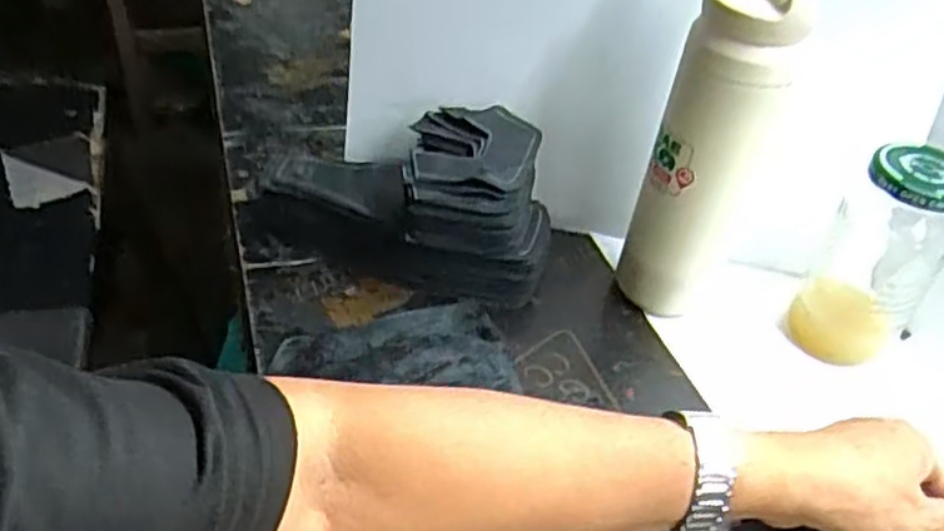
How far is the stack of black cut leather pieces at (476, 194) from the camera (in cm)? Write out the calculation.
Edges: (499, 106), (499, 305)
Real size ≈ 13.9 cm
Apparent size = 305 − 106 = 199 px
Focal length ≈ 810 px
Depth = focal length × real size ÷ apparent size = 810 × 13.9 ÷ 199 = 56.6 cm
